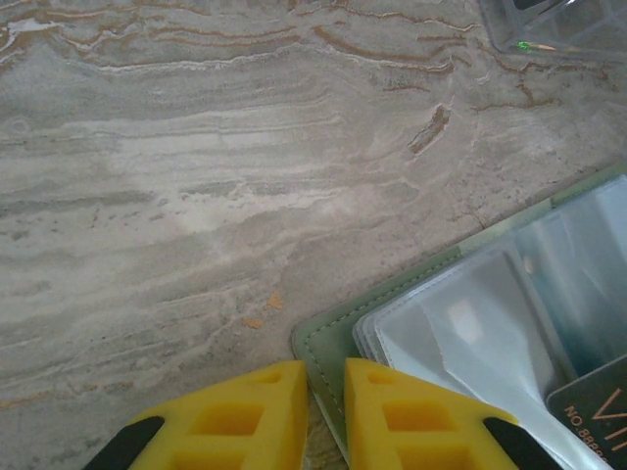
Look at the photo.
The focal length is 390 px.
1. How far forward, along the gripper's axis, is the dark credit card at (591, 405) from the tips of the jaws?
About 6 mm.
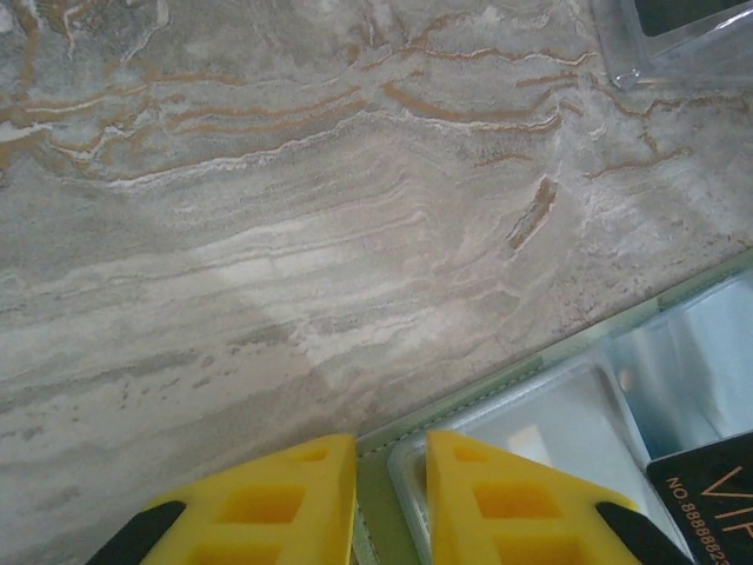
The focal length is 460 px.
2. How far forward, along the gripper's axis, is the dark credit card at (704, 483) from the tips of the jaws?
About 9 mm.
